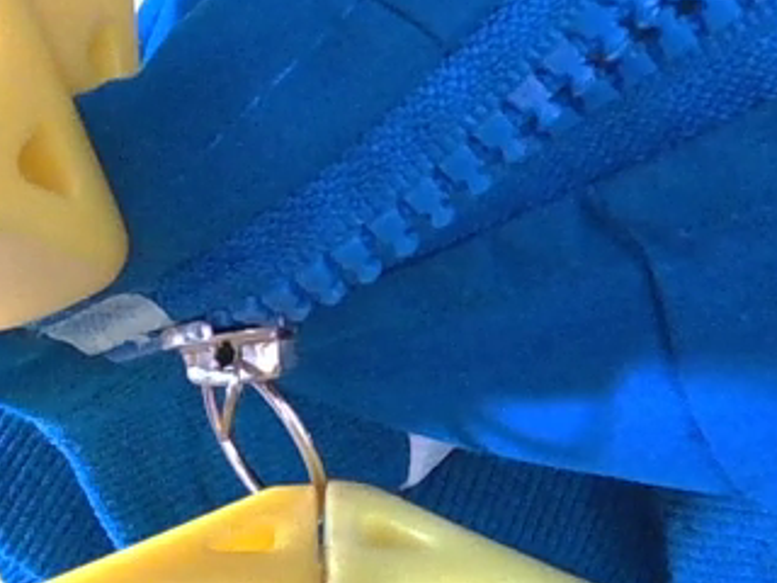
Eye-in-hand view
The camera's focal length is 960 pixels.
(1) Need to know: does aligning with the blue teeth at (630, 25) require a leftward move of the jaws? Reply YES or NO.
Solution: NO.
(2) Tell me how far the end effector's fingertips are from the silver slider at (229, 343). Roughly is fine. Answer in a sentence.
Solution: The gap between the jaw tips and the silver slider at (229, 343) is about 2 cm.
